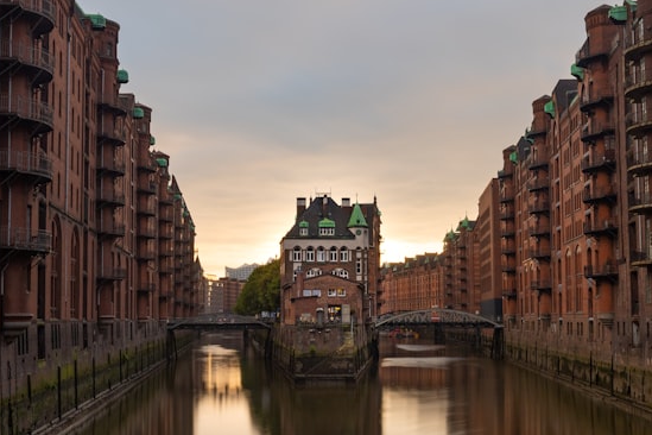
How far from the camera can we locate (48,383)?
1413 inches

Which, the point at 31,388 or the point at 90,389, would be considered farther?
the point at 90,389

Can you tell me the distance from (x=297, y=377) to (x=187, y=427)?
1992 centimetres

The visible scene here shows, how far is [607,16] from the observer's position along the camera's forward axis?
50887 mm

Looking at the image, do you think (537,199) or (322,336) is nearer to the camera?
(322,336)

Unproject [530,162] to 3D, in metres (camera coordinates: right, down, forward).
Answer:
(18.63, -4.98, 74.79)

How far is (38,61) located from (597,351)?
36.3 m

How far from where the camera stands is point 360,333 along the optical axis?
221ft

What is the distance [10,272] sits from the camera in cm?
3149

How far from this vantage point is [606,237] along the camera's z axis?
161 feet

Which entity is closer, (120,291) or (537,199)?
(120,291)

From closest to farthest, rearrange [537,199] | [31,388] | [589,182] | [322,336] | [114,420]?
1. [31,388]
2. [114,420]
3. [589,182]
4. [322,336]
5. [537,199]

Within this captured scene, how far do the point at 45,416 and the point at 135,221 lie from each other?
1482 inches

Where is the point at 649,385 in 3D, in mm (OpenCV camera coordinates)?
(15736, 8195, 39291)

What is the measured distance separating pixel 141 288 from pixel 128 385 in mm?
15514

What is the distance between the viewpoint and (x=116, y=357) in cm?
5577

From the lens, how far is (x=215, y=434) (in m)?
37.8

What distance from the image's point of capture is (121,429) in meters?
37.8

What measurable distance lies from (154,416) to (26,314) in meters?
13.5

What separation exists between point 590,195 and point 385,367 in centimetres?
3177

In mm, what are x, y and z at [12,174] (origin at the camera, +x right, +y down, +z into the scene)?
(-11718, -1594, 30892)

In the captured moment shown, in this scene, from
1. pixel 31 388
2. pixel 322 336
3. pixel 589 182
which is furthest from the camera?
pixel 322 336

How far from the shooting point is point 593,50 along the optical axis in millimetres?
51097
